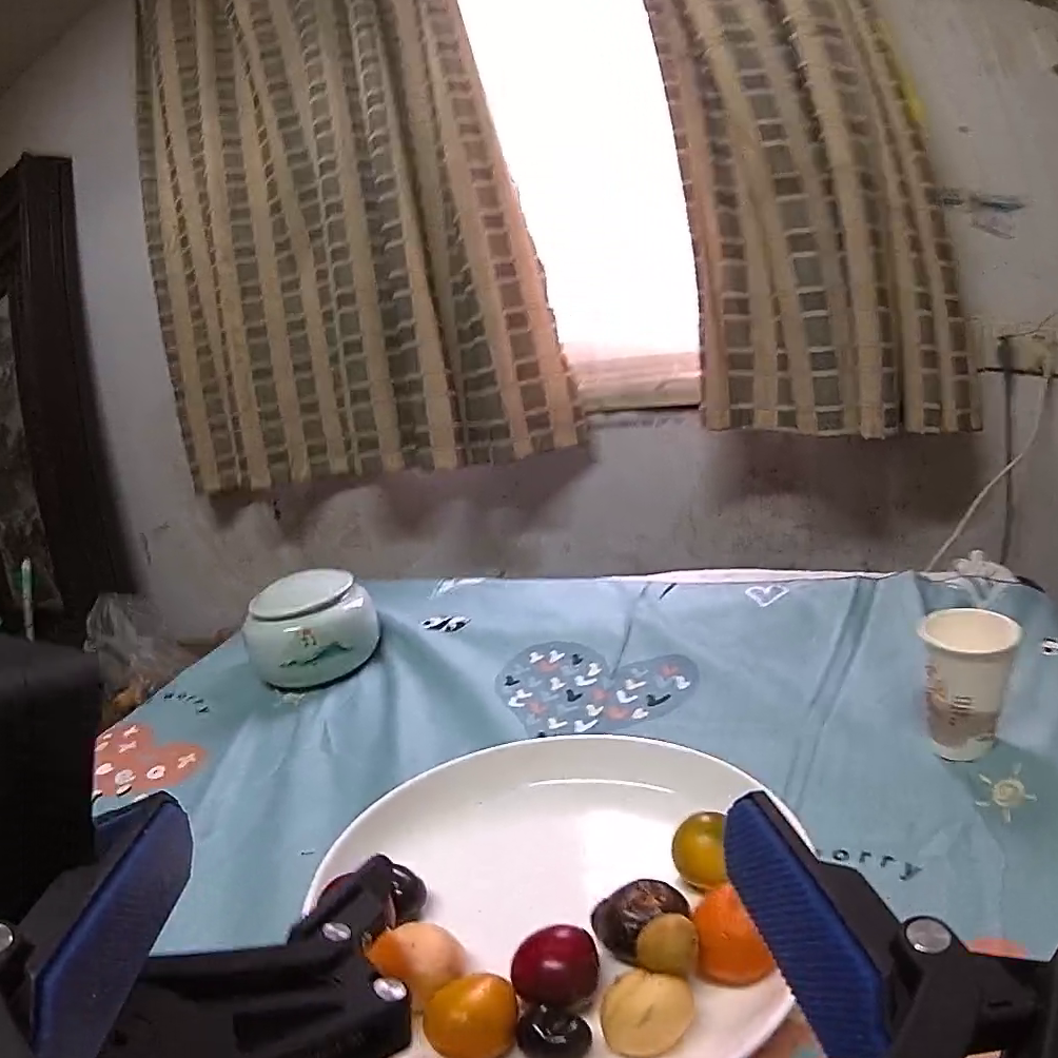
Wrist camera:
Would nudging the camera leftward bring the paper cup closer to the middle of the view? no
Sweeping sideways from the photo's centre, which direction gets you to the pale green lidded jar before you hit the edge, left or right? left
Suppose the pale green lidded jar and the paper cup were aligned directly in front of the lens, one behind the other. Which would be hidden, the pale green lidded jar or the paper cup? the pale green lidded jar
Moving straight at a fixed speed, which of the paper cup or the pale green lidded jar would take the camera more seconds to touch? the pale green lidded jar
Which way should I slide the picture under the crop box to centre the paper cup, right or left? left
